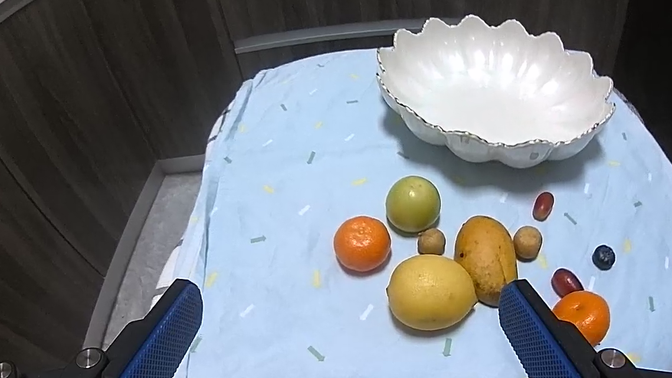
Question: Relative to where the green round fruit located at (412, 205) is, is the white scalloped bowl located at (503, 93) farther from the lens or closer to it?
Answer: farther

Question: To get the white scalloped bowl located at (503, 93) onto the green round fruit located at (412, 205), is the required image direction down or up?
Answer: down

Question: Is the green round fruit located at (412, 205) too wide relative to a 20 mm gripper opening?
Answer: yep

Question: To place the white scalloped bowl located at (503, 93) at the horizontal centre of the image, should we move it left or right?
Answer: left

